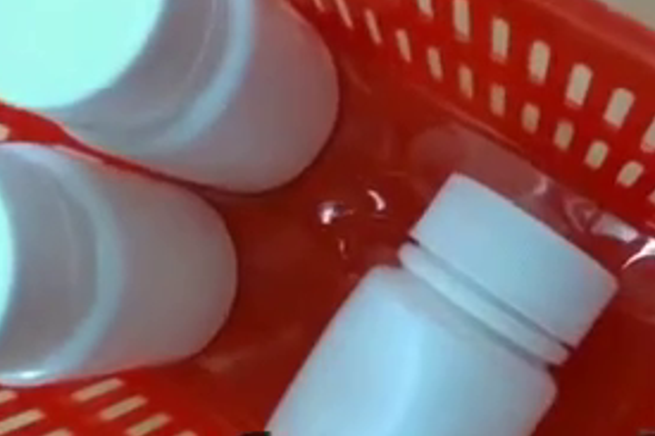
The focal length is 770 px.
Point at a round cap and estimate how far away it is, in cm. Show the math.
Position in the image: (508, 253)
Edge pixels: (491, 293), (540, 222)
Apparent size = √((540 - 491)² + (293 - 222)²) = 86 px
True size ≈ 1.4 cm
Depth = focal length × true size / apparent size = 770 × 1.4 / 86 = 12.5 cm
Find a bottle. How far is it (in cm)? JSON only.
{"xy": [422, 389], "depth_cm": 12.5}
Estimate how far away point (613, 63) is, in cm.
10.8
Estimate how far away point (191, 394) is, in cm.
17.4
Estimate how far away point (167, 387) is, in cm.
17.4
